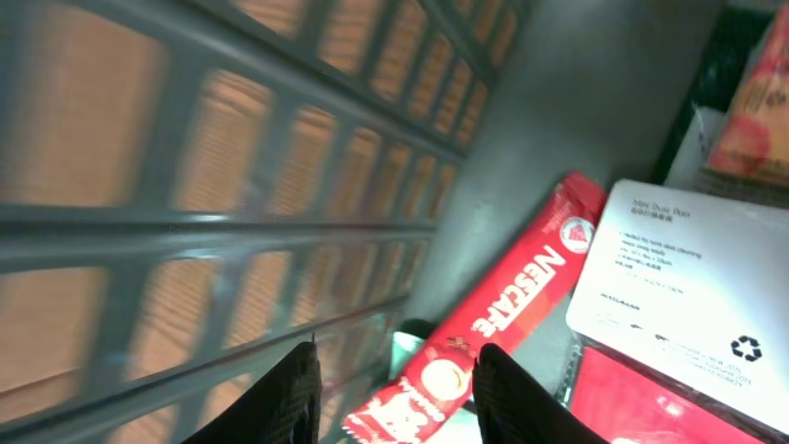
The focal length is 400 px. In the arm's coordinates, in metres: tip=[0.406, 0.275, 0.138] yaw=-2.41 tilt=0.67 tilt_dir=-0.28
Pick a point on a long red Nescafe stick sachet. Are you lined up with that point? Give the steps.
Long red Nescafe stick sachet: pixel (499, 302)
Spot straight below the gripper: (480, 310)
Gap right in the image ≈ 0.009 m
Gap up in the image ≈ 0.004 m
Image right, in the arm's axes = (cos(yaw), sin(yaw)) = (cos(-2.41), sin(-2.41)) = (-0.744, -0.668)
Image up, in the arm's axes = (-sin(yaw), cos(yaw)) = (0.668, -0.744)
Move = gap right × image right + gap up × image up = 0.009 × (-0.744, -0.668) + 0.004 × (0.668, -0.744) = (-0.004, -0.009) m
New position = tip + move = (0.406, 0.275) + (-0.004, -0.009) = (0.402, 0.266) m
Distance to move = √((-0.004)² + (-0.009)²) = 0.010 m
Lined up (within 0.02 m)? 0.010 < 0.02, so yes
